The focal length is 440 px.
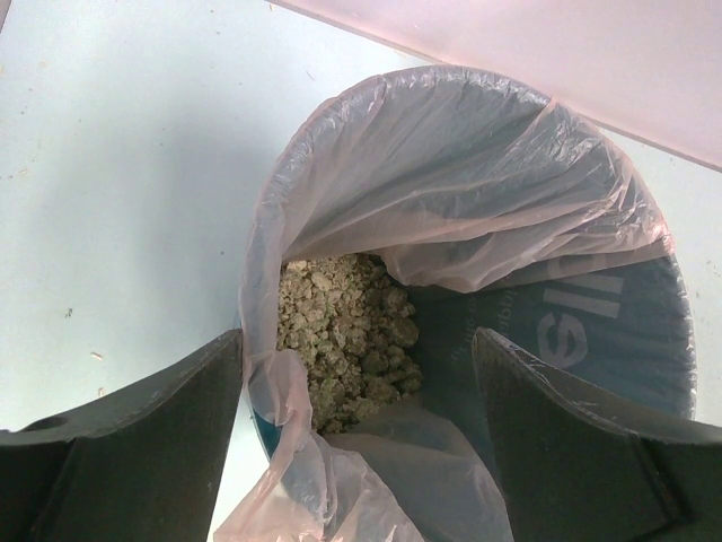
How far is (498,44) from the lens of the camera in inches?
20.79

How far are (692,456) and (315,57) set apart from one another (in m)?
0.527

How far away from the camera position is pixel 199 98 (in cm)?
43.3

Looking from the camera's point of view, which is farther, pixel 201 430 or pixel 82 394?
pixel 82 394

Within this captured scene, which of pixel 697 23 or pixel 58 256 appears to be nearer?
pixel 58 256

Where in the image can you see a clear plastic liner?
(451, 192)

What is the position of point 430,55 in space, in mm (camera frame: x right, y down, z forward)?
(82, -275, 552)

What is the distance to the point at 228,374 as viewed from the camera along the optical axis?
0.427ft

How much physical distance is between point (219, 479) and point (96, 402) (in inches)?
1.81

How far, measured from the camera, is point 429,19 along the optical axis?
49.7 cm

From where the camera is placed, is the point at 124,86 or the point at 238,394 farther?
the point at 124,86

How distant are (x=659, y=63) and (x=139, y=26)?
1.970 feet

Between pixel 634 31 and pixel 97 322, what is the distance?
2.073 ft

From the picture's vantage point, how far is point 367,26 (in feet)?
1.680

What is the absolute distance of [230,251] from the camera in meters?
0.420

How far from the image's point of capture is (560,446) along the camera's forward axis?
0.083 meters

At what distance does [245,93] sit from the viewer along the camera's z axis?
45.3cm

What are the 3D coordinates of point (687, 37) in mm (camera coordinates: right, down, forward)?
(372, -273, 504)
